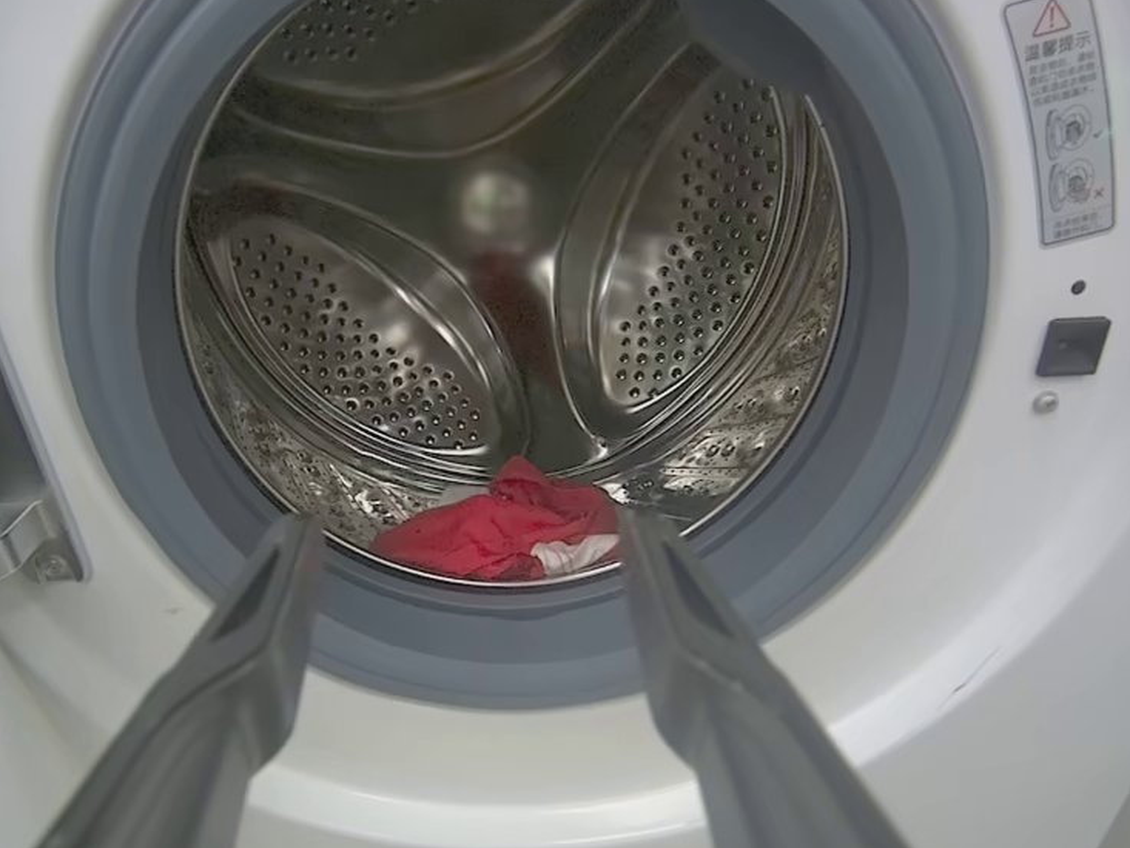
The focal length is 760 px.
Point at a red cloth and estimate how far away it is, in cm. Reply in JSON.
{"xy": [467, 538], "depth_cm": 45.4}
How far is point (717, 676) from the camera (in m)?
0.074
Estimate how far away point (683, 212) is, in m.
0.636
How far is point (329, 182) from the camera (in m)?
0.605
